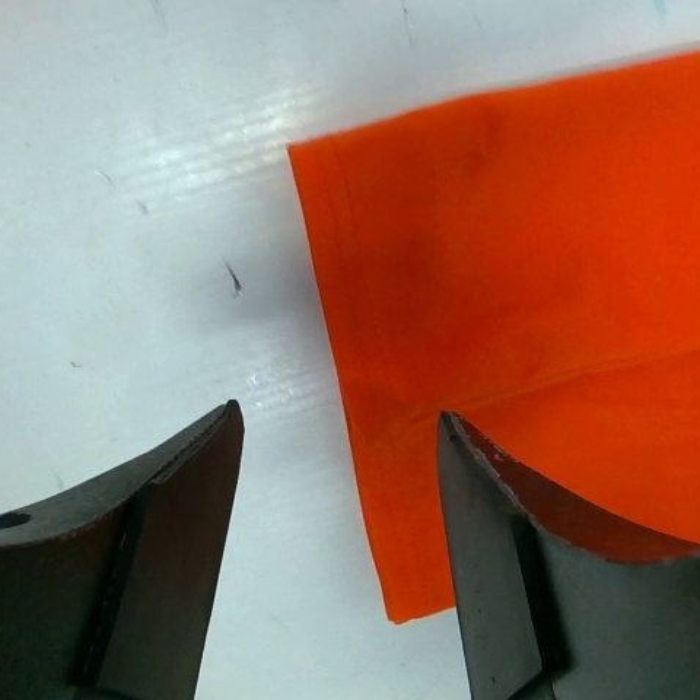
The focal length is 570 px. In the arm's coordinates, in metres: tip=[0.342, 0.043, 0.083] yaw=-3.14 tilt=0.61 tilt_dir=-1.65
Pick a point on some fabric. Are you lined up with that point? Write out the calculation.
Fabric: at (578, 263)
Where the gripper would land if it went straight down: (336, 347)
Gap right in the image ≈ 0.090 m
Gap up in the image ≈ 0.033 m
Image right, in the arm's axes = (cos(yaw), sin(yaw)) = (cos(-3.14), sin(-3.14)) = (-1.000, -0.002)
Image up, in the arm's axes = (-sin(yaw), cos(yaw)) = (0.002, -1.000)
Move = gap right × image right + gap up × image up = 0.090 × (-1.000, -0.002) + 0.033 × (0.002, -1.000) = (-0.090, -0.033) m
New position = tip + move = (0.342, 0.043) + (-0.090, -0.033) = (0.252, 0.010) m
Distance to move = √((-0.090)² + (-0.033)²) = 0.096 m
Lined up (within 0.02 m)? 0.096 ≥ 0.02, so no
